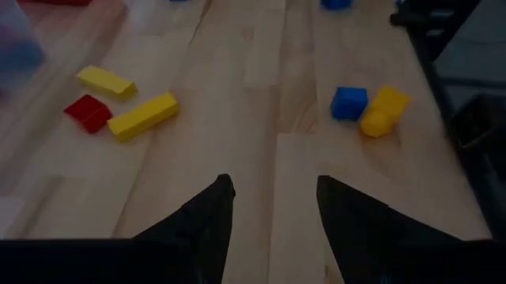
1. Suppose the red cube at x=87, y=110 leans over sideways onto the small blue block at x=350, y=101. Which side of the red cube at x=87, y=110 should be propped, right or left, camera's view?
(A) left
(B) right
(B)
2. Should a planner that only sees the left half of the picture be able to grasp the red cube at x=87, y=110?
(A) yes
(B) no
(A)
